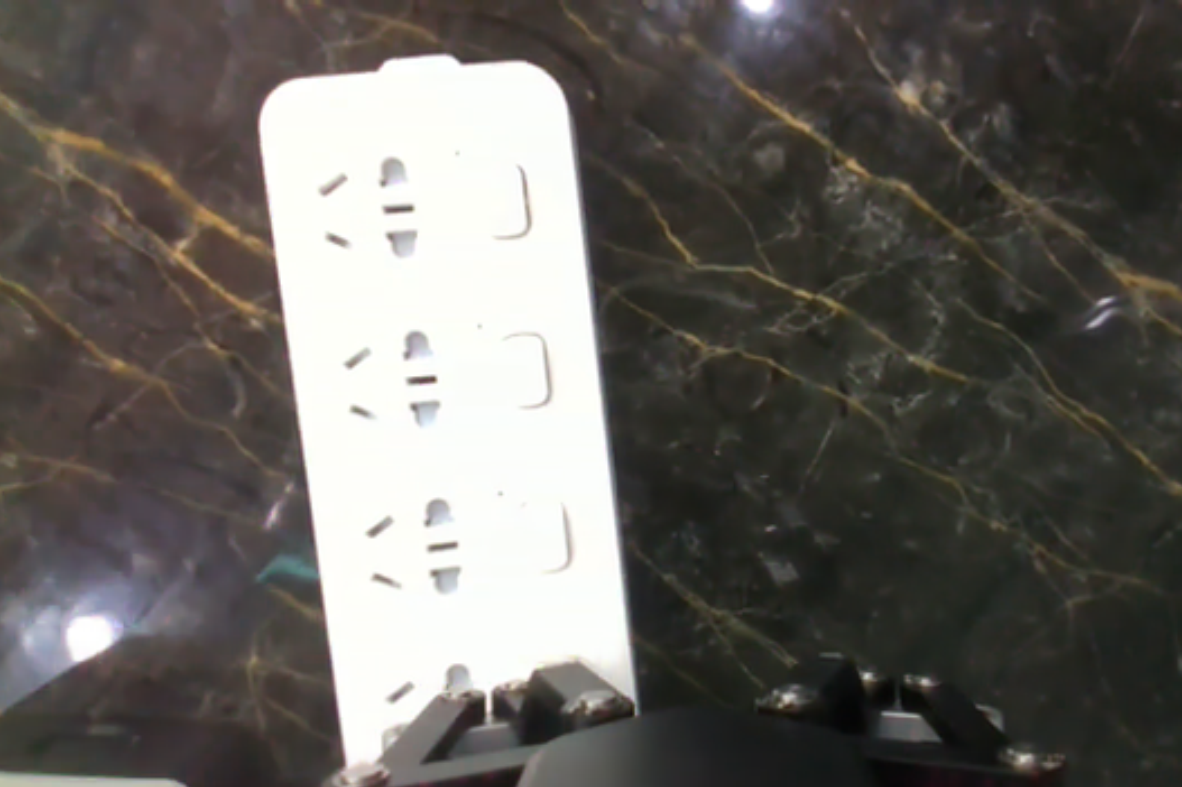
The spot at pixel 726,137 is 0.0 cm above the counter.
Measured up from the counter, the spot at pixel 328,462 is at 2.9 cm.
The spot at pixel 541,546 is 2.9 cm above the counter.
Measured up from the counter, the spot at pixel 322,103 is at 2.9 cm.
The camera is 28.3 cm above the counter.
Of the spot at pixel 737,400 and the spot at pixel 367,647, the spot at pixel 367,647 is higher.
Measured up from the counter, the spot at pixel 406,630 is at 2.9 cm.
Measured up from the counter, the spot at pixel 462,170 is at 2.9 cm.
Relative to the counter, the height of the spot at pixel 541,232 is 2.9 cm.
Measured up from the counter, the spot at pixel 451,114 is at 2.9 cm.
